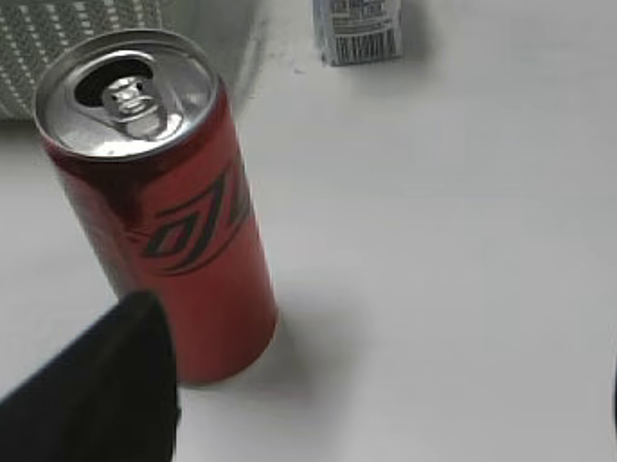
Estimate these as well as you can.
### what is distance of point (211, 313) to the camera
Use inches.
Approximately 13.1 in.

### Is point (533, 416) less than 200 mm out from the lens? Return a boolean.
False

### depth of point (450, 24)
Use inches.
It's 19.6 in away.

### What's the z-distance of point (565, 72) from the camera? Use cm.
It's 46.3 cm away.

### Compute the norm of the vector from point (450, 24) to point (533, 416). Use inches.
Close to 9.7 in.

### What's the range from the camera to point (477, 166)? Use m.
About 0.428 m.

